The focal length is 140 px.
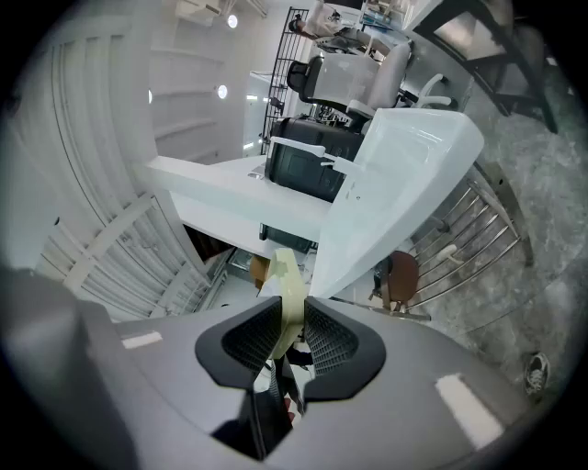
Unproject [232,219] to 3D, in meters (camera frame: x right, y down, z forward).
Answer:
(-0.853, -0.161, 1.821)

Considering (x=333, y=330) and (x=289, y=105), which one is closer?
(x=333, y=330)

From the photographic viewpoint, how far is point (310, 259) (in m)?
1.00

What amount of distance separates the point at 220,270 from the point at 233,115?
5.34 m

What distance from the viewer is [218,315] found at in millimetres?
68

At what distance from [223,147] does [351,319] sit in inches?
256.38

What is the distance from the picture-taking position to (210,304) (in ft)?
11.06

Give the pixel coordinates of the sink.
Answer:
[395,184]

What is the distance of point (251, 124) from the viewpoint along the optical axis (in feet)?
15.11

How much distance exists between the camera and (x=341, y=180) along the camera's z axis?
930 mm

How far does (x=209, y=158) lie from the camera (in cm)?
460.7

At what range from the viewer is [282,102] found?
11.171 ft

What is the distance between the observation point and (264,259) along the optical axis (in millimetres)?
1805

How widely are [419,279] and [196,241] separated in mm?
3111

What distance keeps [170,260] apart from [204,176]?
2.22m

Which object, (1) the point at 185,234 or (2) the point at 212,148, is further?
(2) the point at 212,148

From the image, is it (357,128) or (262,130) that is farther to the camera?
(262,130)

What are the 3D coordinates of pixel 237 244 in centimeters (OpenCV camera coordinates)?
(-74.7, 17.2, 173.4)
